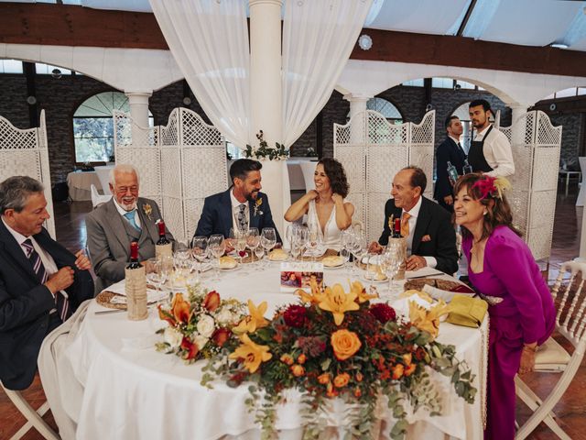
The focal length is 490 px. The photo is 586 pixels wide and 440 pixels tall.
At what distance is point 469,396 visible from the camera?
140 cm

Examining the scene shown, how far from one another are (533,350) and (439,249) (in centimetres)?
102

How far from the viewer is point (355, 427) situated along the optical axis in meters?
1.35

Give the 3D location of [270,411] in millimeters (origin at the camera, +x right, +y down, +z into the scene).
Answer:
(-61, 519, 1326)

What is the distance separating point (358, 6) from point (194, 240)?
10.8 feet

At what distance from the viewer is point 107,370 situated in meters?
1.62

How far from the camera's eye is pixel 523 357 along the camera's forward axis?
214 centimetres

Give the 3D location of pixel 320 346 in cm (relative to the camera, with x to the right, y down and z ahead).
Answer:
(8, 34, 132)

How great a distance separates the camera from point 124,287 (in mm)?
2291

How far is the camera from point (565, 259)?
624cm

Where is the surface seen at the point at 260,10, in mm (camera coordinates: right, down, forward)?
(-305, -1963, 4578)

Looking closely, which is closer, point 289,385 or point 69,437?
point 289,385

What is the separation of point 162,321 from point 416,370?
0.98 m

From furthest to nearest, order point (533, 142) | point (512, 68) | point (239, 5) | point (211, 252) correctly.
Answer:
point (512, 68), point (533, 142), point (239, 5), point (211, 252)

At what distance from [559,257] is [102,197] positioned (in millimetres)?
6554

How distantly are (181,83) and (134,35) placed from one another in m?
7.60

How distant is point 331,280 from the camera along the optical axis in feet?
7.91

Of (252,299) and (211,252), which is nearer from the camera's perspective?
(252,299)

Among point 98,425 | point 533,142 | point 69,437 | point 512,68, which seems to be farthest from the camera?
point 512,68

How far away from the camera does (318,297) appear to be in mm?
1451

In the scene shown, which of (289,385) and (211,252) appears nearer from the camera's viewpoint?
(289,385)

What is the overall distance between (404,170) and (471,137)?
1504 centimetres

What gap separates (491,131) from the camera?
489 cm
